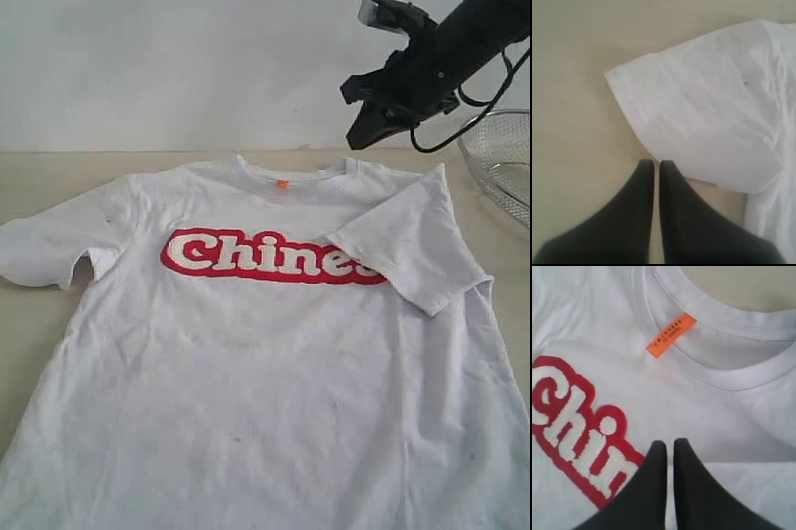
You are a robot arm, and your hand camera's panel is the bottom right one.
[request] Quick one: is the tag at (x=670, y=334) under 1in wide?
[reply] yes
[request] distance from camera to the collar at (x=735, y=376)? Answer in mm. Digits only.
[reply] 213
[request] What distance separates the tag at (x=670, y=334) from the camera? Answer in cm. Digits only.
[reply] 23.8
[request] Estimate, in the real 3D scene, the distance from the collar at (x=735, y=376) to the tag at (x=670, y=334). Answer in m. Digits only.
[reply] 0.068
